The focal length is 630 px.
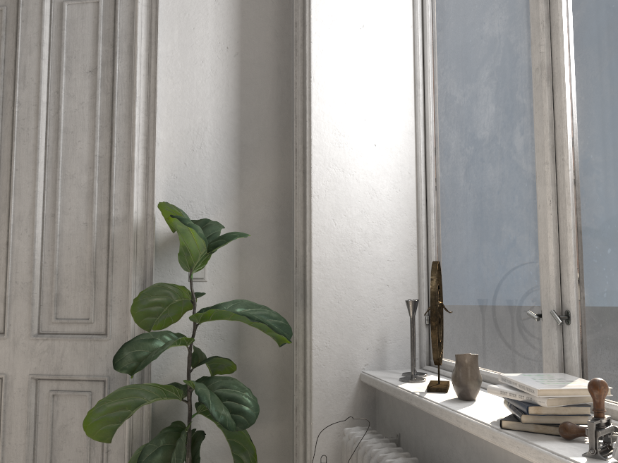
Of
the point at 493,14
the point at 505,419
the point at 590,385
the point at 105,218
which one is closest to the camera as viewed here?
the point at 590,385

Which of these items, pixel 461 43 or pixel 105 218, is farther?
pixel 105 218

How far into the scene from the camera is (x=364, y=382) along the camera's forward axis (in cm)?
249

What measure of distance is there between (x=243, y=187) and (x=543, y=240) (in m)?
1.47

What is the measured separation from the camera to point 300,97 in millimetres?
2652

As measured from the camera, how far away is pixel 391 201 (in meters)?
2.62

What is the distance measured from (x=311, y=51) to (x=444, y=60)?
545 millimetres

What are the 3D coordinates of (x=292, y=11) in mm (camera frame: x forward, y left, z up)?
(2968, 79, 1047)

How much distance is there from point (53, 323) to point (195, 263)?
86 centimetres

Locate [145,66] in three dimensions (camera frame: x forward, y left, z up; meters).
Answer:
(2.79, 0.73, 0.74)

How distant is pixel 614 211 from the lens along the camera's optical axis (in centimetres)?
155

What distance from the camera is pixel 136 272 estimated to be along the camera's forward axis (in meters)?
2.70

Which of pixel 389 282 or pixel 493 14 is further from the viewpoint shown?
pixel 389 282

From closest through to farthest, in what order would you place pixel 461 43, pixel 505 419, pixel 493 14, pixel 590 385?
1. pixel 590 385
2. pixel 505 419
3. pixel 493 14
4. pixel 461 43

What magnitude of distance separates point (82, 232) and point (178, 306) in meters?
0.58

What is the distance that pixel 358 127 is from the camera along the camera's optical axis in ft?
8.56

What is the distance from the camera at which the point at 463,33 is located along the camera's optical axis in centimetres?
236

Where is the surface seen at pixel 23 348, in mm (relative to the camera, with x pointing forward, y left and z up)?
(2768, 1259, -516)

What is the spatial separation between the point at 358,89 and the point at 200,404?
1.41 metres

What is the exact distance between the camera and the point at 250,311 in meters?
2.40

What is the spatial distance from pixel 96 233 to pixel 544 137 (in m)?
1.92

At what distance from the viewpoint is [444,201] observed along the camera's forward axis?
8.17ft
